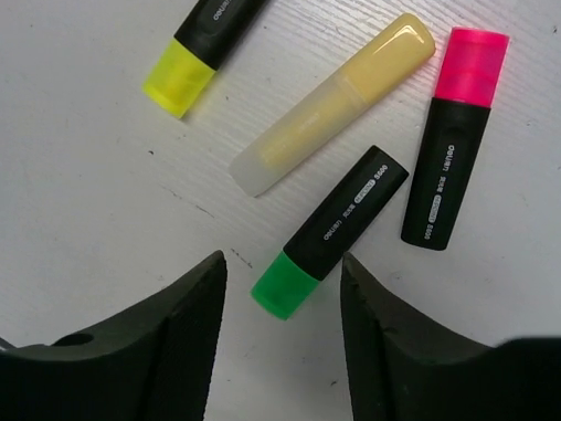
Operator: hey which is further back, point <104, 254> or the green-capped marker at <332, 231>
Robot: Point <104, 254>
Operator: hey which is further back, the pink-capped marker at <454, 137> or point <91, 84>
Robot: Point <91, 84>
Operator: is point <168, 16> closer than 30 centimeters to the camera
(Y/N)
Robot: Y
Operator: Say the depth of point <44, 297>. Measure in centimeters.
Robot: About 28.4 centimeters
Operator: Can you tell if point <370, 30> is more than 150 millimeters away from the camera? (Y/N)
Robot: Y
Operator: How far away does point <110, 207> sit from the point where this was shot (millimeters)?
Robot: About 261 millimeters
